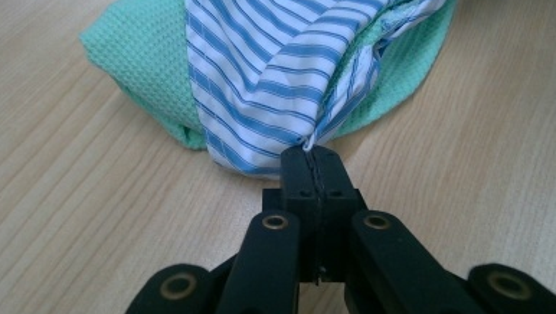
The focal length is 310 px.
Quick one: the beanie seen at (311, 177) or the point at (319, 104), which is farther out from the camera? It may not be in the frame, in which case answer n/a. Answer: n/a
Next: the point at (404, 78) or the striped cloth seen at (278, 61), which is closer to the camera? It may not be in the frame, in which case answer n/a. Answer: The striped cloth seen at (278, 61), by the look of it.
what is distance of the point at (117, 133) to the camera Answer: Around 0.140 metres.
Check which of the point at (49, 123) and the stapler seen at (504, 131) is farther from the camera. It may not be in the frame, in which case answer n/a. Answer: n/a
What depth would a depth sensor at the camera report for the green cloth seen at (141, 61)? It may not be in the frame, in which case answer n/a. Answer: Roughly 0.123 metres from the viewpoint.
